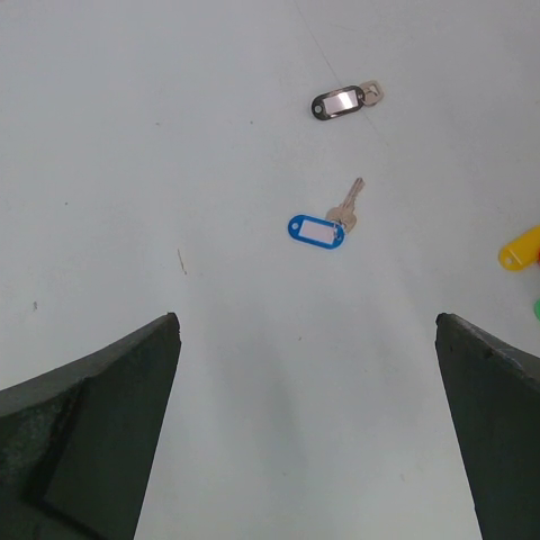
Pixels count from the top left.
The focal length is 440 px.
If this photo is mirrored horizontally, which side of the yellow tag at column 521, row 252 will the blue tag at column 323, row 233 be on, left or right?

right

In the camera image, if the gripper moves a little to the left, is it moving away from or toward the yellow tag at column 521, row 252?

away from

